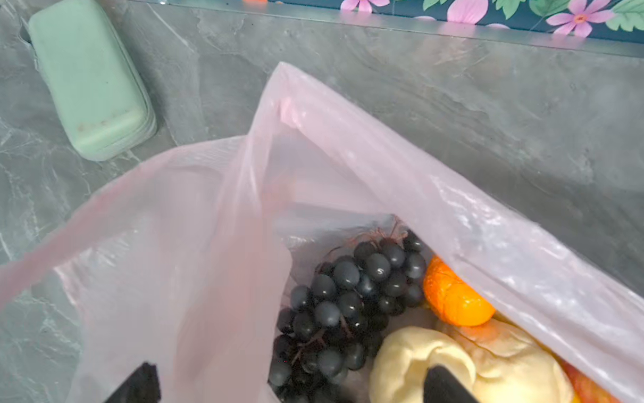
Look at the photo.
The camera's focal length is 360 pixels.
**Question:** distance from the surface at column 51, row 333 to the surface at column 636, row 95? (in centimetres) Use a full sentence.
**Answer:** From the surface at column 51, row 333 to the surface at column 636, row 95 it is 60.3 centimetres.

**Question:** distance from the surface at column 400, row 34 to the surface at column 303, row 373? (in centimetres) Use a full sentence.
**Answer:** From the surface at column 400, row 34 to the surface at column 303, row 373 it is 34.2 centimetres.

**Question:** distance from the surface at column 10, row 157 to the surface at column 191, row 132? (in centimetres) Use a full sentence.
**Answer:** From the surface at column 10, row 157 to the surface at column 191, row 132 it is 17.9 centimetres.

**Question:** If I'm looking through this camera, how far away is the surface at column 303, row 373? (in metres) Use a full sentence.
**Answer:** The range from the camera to the surface at column 303, row 373 is 0.251 metres.

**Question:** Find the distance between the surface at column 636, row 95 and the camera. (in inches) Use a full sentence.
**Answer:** The range from the camera to the surface at column 636, row 95 is 15.7 inches.

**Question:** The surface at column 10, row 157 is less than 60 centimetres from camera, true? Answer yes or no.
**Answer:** yes

